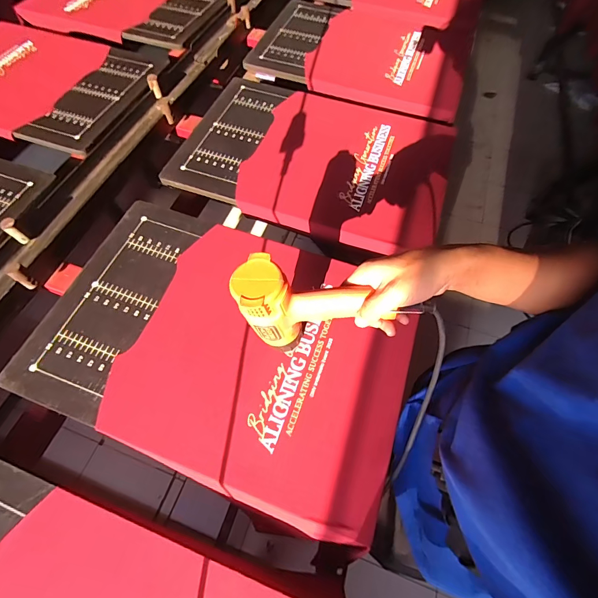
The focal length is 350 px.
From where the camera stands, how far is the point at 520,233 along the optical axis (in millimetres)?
1837

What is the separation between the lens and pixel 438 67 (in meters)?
0.990

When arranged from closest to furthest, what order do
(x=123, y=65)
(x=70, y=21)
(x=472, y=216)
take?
(x=123, y=65), (x=70, y=21), (x=472, y=216)

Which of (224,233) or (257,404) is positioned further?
(224,233)

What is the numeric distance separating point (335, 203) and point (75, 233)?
1.270 metres

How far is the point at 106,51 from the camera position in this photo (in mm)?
998

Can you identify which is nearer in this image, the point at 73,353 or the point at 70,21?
the point at 73,353

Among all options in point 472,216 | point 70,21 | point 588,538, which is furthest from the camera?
point 472,216

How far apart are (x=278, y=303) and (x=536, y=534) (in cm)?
27.7

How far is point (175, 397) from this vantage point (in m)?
0.561

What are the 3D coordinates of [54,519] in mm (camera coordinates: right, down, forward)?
(-319, 286, 475)

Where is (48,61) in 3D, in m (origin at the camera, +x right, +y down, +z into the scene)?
(-0.749, -0.711, 0.997)

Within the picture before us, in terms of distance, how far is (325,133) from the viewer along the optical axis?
819 mm

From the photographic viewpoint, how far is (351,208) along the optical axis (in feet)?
2.387

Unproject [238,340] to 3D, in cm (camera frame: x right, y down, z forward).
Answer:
(-10.4, 7.0, 60.7)

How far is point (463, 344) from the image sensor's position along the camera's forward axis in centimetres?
79.0

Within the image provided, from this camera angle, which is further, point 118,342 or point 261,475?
point 118,342

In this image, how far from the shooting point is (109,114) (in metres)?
0.851

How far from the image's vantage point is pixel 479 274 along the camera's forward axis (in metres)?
0.360

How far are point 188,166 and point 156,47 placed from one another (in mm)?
568

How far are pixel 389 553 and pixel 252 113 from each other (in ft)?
3.162

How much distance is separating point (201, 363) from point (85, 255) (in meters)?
1.237

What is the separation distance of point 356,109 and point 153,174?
3.463 ft
